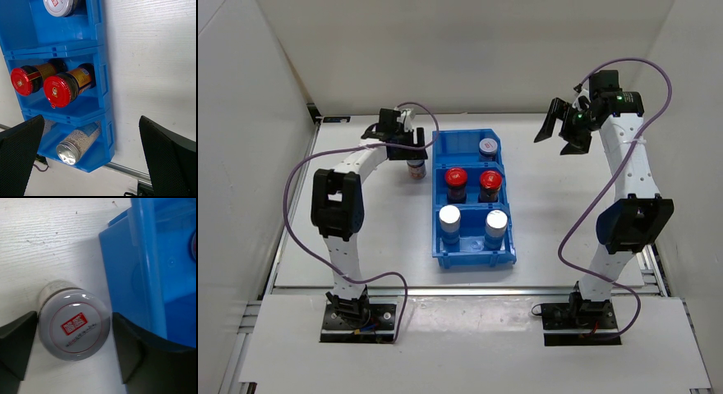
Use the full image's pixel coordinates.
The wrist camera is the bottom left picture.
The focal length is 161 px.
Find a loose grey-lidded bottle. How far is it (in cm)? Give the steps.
Position in the image: (74, 328)
Edges: (38, 320), (110, 320)
Apparent span = 110 − 38 = 72 px
Actual span ≈ 6.0 cm
Distance from the camera = focal length × actual span ÷ apparent span = 161 × 6.0 ÷ 72 = 13.4 cm
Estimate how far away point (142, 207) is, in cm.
11.0
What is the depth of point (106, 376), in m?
0.263
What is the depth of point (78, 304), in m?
0.127
